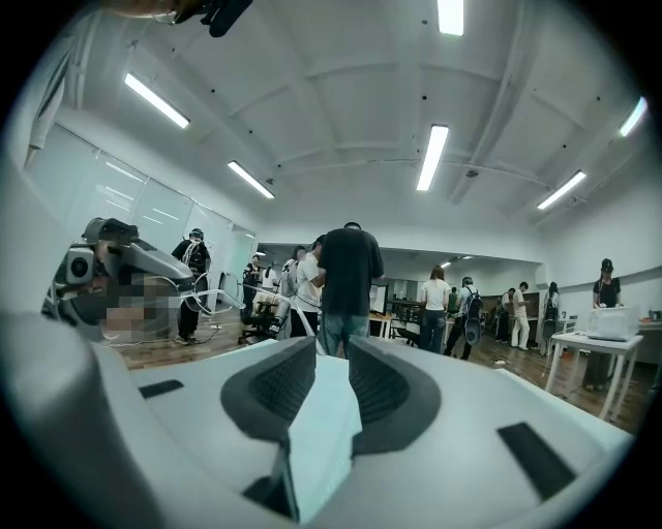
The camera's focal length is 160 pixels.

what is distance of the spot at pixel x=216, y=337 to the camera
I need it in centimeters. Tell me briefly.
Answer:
About 212cm from the camera.
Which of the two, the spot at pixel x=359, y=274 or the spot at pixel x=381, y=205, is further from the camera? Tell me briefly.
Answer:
The spot at pixel x=381, y=205, by depth.
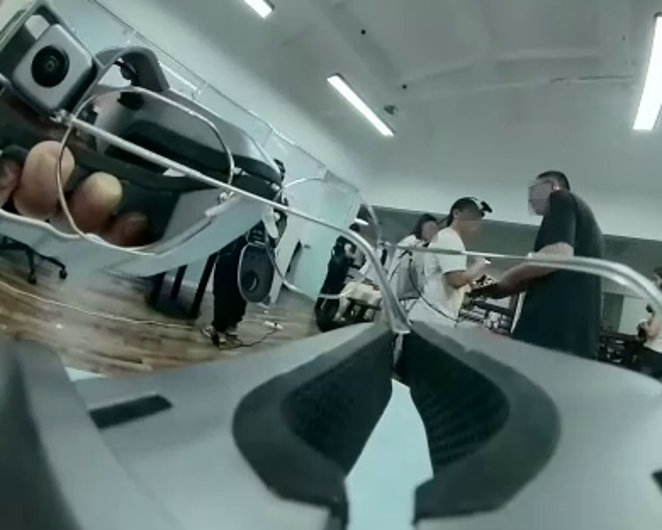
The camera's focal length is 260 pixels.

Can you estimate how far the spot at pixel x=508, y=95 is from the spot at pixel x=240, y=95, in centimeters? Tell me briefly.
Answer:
It's about 386cm.
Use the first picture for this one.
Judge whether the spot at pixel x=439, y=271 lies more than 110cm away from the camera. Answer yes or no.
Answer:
yes
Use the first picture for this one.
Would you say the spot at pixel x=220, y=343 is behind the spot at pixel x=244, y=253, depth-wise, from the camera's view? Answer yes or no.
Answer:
no
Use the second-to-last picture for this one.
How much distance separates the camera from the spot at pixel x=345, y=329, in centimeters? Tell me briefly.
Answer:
Maybe 105cm.
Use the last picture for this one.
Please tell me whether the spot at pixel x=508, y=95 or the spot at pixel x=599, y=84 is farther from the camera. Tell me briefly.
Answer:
That would be the spot at pixel x=508, y=95.
